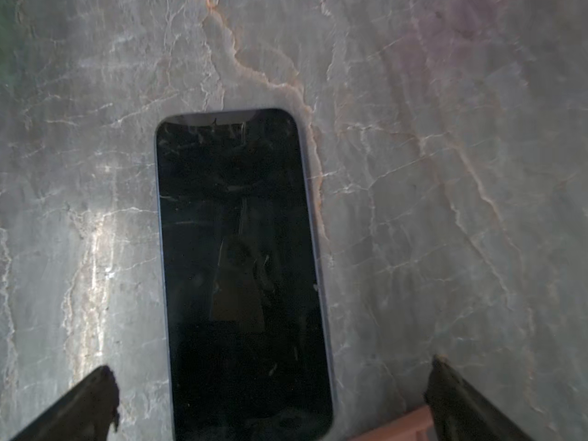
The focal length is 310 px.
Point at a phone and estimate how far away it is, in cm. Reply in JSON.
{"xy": [250, 381], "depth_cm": 14.3}
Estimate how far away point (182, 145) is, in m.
0.158
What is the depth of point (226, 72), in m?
0.169
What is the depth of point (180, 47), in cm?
16.8
